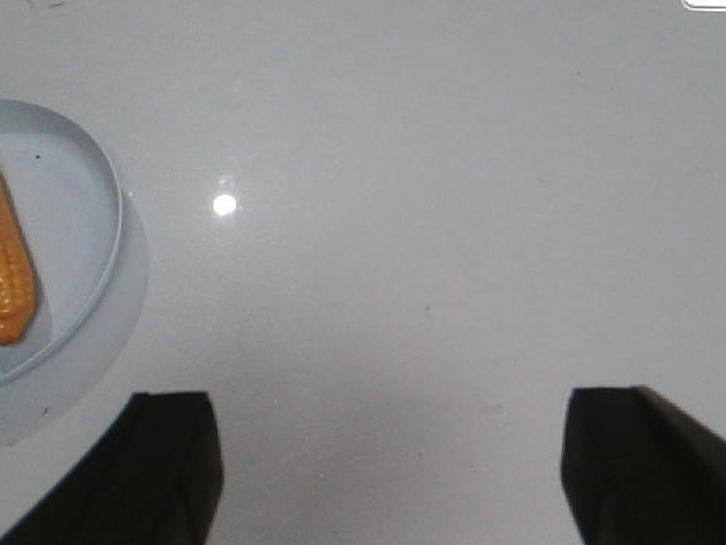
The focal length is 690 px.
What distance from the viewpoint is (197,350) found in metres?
0.369

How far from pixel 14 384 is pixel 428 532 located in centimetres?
22.2

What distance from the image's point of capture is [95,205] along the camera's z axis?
407mm

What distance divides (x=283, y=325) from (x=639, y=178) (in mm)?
223

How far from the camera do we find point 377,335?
36.9 cm

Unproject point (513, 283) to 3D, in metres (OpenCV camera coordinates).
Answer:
(0.082, 0.006, 0.379)

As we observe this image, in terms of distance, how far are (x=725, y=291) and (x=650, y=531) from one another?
335 mm

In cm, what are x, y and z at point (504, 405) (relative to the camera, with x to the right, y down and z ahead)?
(7.2, 6.7, 35.2)

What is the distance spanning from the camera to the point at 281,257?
0.390 metres

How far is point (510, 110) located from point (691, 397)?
194 mm

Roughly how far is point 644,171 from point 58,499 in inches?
15.32

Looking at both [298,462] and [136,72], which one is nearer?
[298,462]

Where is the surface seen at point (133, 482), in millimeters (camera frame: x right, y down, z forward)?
(-29, 26, 89)

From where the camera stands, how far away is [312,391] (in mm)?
358

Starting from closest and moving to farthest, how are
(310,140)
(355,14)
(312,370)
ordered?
(312,370)
(310,140)
(355,14)

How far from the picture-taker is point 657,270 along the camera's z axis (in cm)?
38.0

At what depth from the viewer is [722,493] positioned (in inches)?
3.14

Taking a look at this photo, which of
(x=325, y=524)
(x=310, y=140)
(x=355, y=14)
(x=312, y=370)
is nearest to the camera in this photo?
(x=325, y=524)

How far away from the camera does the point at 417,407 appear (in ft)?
1.158

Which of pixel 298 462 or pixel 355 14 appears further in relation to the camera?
pixel 355 14

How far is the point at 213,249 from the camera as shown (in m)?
0.393

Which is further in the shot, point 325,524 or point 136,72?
point 136,72

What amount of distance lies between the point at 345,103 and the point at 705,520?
381 millimetres
